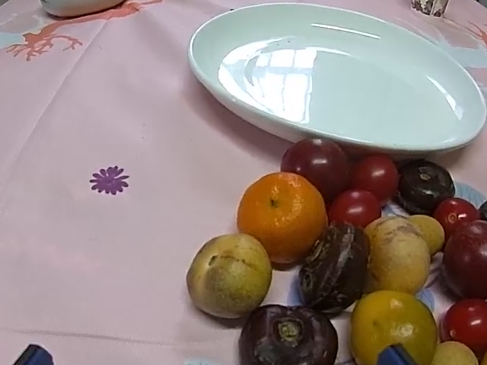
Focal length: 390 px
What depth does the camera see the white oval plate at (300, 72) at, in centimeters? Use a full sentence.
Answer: Relative to the camera, the white oval plate at (300, 72) sits at a depth of 32.1 cm.
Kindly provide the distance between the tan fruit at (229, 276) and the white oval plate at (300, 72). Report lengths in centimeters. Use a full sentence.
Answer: The distance separating the tan fruit at (229, 276) and the white oval plate at (300, 72) is roughly 23.9 cm.
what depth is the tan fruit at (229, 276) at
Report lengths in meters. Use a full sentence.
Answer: The tan fruit at (229, 276) has a depth from the camera of 0.159 m.
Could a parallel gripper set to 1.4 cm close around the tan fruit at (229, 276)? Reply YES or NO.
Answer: NO
